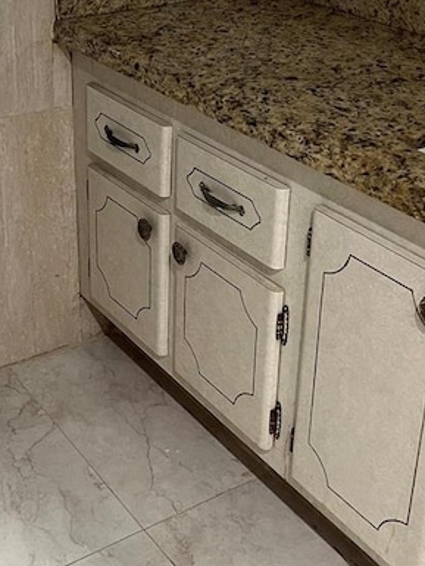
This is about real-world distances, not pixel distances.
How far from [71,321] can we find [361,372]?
1011mm

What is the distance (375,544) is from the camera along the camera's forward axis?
1.57m

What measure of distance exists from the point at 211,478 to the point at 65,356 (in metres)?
0.53

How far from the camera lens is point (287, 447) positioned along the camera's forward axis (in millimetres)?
1718

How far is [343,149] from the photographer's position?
1.37 meters

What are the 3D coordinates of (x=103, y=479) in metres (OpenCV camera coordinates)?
(-0.22, 0.39, 1.95)

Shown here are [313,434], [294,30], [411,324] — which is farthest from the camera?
[294,30]

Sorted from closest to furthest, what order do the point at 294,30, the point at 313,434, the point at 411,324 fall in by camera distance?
the point at 411,324 → the point at 313,434 → the point at 294,30

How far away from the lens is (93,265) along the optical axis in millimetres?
2175

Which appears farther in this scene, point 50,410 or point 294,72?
point 50,410

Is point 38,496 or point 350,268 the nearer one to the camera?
point 350,268

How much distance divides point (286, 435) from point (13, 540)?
0.54 m

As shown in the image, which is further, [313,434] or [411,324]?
[313,434]

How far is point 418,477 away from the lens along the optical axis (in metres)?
1.43

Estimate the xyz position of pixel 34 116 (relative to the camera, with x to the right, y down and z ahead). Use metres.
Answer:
(-0.38, -0.36, 2.02)

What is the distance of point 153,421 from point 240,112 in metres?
0.85

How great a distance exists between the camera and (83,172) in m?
2.09

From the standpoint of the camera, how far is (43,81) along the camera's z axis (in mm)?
1994

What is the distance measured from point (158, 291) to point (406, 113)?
657 mm

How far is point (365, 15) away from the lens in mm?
1997

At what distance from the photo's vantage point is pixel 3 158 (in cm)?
202

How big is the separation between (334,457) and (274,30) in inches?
33.8

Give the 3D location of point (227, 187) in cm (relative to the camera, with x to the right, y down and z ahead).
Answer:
(2, -16, 162)
